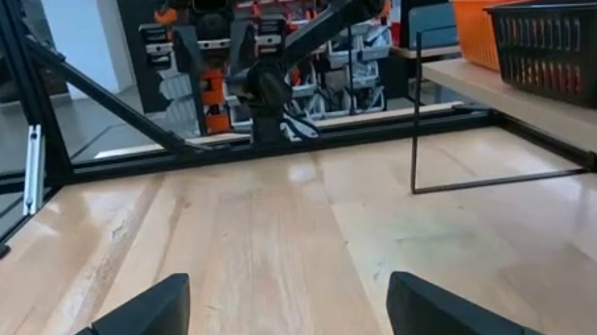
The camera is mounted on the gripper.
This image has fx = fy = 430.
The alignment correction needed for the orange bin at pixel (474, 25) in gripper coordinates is 189 mm right and 83 mm up.
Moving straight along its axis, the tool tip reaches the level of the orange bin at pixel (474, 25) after 312 mm.
